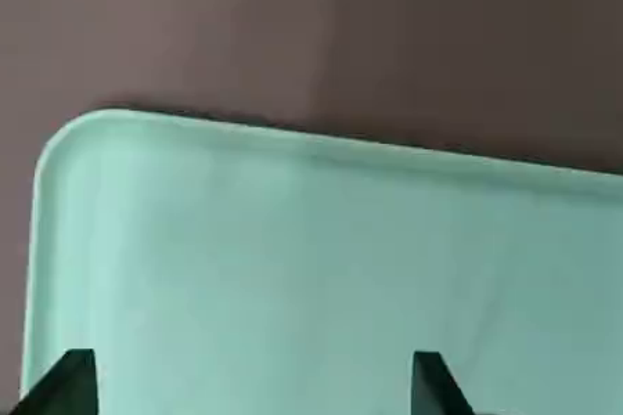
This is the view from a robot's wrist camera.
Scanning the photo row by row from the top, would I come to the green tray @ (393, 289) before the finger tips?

Yes

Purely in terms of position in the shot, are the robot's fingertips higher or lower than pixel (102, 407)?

Higher

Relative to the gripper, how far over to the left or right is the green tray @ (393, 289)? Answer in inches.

Right: 2.1 inches

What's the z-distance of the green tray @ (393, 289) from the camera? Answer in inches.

9.2 inches

